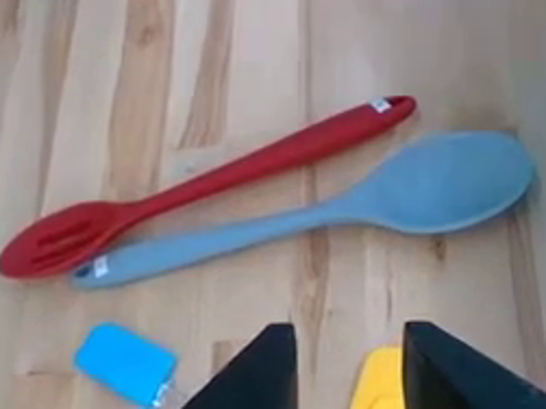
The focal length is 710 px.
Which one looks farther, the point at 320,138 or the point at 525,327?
the point at 320,138

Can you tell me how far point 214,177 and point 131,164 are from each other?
2.93 inches

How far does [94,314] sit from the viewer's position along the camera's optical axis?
428 millimetres

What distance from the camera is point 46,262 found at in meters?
0.437

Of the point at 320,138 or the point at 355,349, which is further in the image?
the point at 320,138

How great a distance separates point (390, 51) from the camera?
44.3 cm

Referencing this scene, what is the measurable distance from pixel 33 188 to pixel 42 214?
0.024m

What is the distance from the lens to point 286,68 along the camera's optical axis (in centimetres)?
46.3

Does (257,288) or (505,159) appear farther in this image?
(257,288)

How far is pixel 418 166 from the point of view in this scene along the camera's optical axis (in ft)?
1.259

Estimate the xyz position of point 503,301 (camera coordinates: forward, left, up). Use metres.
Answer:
(0.352, -0.116, -0.049)

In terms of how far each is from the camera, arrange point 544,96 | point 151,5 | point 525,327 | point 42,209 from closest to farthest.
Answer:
point 525,327
point 544,96
point 42,209
point 151,5

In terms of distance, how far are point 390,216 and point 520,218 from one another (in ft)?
0.224

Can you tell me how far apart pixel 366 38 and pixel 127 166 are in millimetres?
175

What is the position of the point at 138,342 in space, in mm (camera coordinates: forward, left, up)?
(404, 77, -79)

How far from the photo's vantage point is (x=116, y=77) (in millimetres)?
510

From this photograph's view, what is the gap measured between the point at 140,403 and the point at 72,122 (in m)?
0.214

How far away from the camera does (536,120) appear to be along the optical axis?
38.9 centimetres

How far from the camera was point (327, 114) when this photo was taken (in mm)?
437

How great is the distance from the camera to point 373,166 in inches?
16.14

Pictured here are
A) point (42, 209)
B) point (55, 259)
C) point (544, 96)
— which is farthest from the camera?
point (42, 209)

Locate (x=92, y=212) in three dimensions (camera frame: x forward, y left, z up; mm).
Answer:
(443, 111, -5)

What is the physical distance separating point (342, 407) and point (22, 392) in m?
0.196
